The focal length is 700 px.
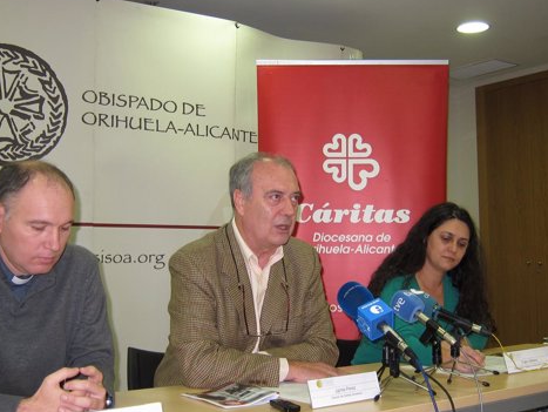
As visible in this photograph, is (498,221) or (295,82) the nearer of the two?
(295,82)

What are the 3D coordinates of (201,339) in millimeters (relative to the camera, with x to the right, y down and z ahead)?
(-223, 411, 2179)

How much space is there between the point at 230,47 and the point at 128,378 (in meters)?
2.62

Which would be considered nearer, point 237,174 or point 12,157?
point 237,174

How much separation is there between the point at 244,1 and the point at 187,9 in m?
0.47

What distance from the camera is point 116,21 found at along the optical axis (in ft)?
13.9

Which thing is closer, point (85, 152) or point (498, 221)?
point (85, 152)

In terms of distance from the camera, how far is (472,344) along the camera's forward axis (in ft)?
9.45

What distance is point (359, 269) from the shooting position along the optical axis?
4.02 m

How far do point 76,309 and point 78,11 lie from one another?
2563 millimetres

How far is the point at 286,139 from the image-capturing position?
406 cm

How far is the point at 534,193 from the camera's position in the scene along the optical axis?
21.6ft

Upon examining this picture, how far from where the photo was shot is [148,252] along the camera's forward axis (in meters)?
4.25

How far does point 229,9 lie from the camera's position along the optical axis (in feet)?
16.7

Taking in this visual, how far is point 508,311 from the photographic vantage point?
22.2 ft

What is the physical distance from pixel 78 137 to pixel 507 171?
14.5 feet

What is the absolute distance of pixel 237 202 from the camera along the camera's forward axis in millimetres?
2548

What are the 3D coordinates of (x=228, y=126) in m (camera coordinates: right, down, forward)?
(-0.30, -0.52, 4.61)

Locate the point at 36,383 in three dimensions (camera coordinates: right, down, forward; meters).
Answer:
(-0.66, 0.50, 2.00)

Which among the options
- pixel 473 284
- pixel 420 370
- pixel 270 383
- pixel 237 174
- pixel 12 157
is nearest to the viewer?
pixel 420 370

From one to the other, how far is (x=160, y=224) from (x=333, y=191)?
1.09m

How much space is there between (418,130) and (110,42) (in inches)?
74.7

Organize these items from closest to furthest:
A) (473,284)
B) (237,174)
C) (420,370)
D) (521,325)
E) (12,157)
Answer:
(420,370) → (237,174) → (473,284) → (12,157) → (521,325)
